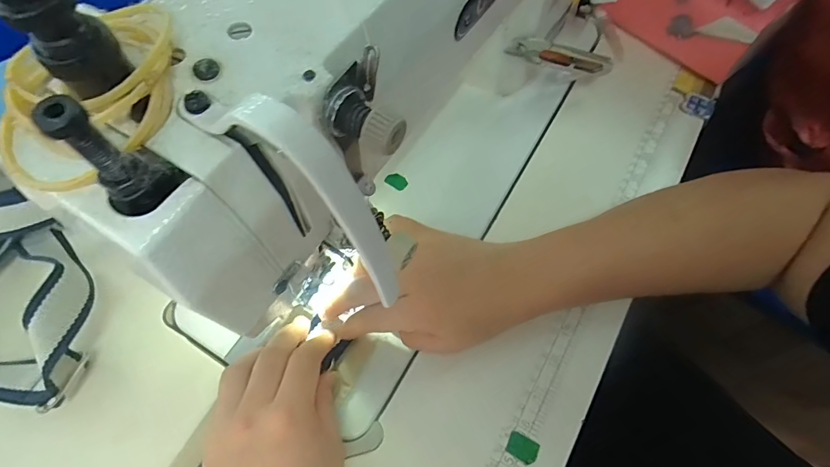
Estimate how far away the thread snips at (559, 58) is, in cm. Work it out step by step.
Endpoints: (512, 43), (609, 71)
Physical span ≈ 8.8 cm
Span in the image = √((609 − 512)² + (71 − 43)²) = 101 px
Focal length ≈ 420 px
Distance from the camera = focal length × physical span / span in the image = 420 × 8.8 / 101 = 36.6 cm
